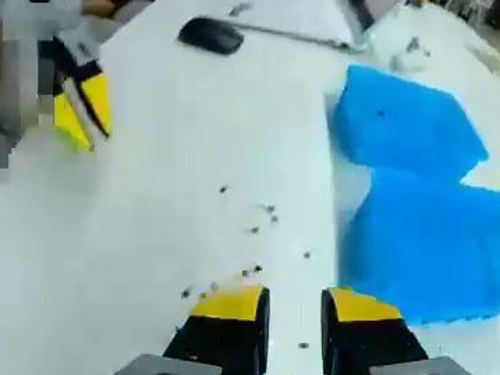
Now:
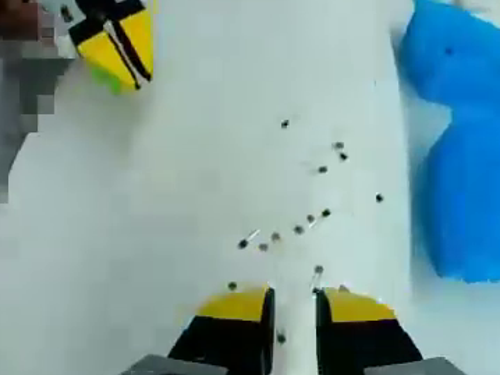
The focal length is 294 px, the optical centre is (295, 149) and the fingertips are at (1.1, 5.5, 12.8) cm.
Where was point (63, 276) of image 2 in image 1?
[27, 316]
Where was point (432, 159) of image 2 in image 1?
[358, 220]
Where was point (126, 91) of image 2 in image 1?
[82, 151]
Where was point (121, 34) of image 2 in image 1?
[81, 93]
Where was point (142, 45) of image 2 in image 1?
[100, 105]
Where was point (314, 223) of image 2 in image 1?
[247, 278]
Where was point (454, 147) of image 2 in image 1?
[380, 207]
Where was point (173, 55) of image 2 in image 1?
[125, 122]
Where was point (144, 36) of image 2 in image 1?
[101, 98]
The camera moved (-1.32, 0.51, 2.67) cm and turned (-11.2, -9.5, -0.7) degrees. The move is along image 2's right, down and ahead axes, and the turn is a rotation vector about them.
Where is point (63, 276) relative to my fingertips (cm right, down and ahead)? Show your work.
Match in image 1: (27, 316)
Lens distortion: too large to triangulate
Estimated depth ≈ 13.8 cm
Right of the camera ≈ -15.7 cm
Down from the camera ≈ 8.6 cm
From the fingertips = (right, down, depth) - fingertips = (-15.7, 8.6, 13.8) - (1.1, 5.5, 12.8) = (-16.8, 3.1, 1.0) cm
Would the fingertips close on that exact spot? no
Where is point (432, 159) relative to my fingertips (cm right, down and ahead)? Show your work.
Match in image 1: (358, 220)
Lens distortion: too large to triangulate
Estimated depth ≈ 21.0 cm
Right of the camera ≈ 10.6 cm
Down from the camera ≈ 0.8 cm
From the fingertips = (right, down, depth) - fingertips = (10.6, 0.8, 21.0) - (1.1, 5.5, 12.8) = (9.5, -4.7, 8.2) cm
Would the fingertips close on that exact spot? no
